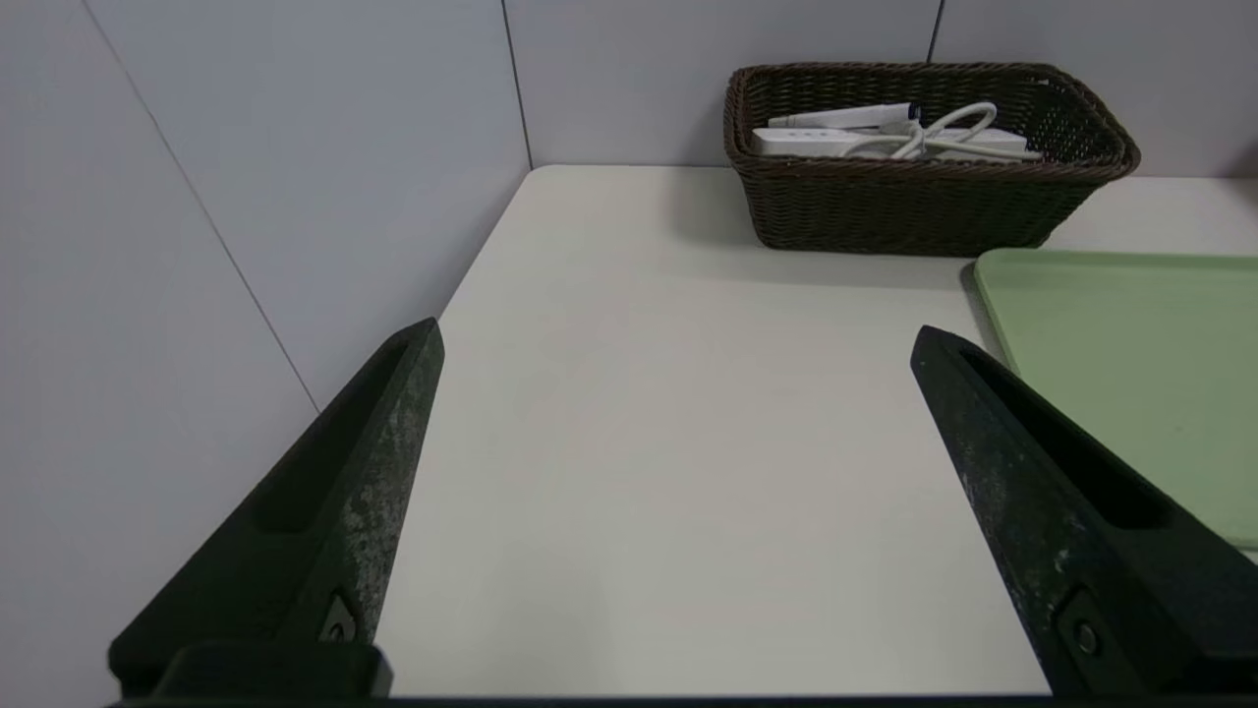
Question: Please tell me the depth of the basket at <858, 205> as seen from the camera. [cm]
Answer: 49.6 cm.

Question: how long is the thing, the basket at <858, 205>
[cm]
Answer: It's 28.2 cm long.

